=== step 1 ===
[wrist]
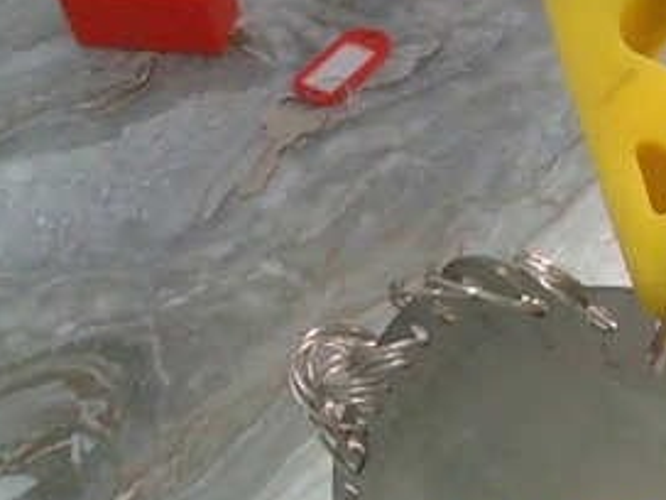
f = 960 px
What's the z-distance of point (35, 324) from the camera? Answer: 0.32 m.
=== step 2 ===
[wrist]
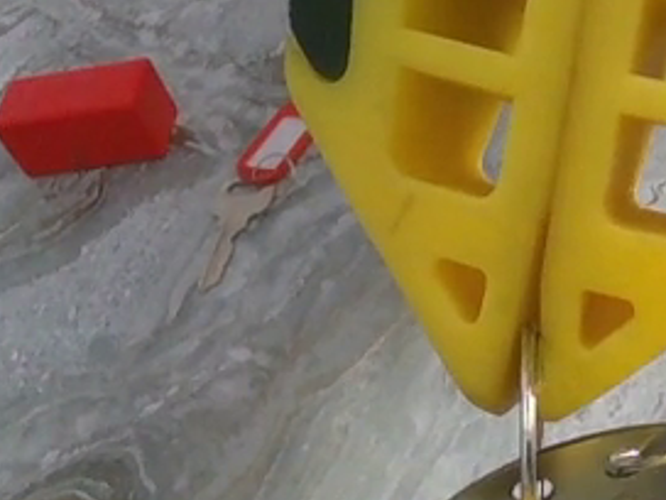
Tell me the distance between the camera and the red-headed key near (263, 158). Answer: 0.38 m.
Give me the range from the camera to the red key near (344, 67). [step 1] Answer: 0.38 m.
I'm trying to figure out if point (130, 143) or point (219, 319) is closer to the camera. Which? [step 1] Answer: Point (219, 319).
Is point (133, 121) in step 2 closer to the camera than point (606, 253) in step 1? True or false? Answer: False.
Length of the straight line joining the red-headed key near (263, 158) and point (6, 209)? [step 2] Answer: 0.11 m.
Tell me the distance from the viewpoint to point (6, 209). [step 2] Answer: 0.41 m.
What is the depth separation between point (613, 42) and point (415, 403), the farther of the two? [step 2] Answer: 0.22 m.
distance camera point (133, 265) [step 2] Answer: 0.37 m.
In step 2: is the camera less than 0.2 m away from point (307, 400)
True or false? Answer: False.
